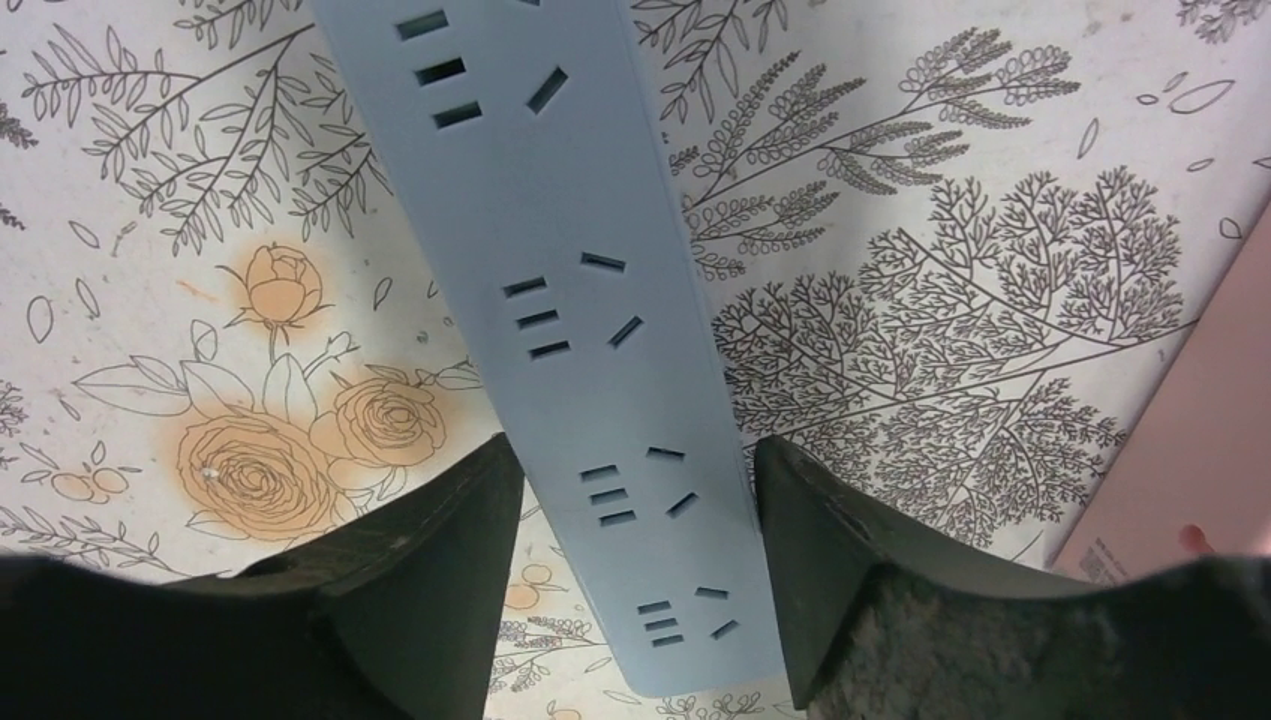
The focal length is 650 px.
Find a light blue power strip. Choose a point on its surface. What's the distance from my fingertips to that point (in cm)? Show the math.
Where the fingertips would meet: pixel (638, 447), depth ~ 14.9 cm
Light blue power strip: pixel (496, 86), depth ~ 9.6 cm
Ahead = object depth - fingertip depth = 9.6 - 14.9 = -5.3 cm
Right of the fingertips ~ -2.1 cm
Down from the fingertips ~ -6.0 cm
Distance = sqrt(ahead**2 + right**2 + down**2) = sqrt((-5.3)**2 + (-2.1)**2 + (-6.0)**2) = 8.3 cm
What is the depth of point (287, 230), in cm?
13.5
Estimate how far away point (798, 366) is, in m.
0.153
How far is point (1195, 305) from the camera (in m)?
0.147
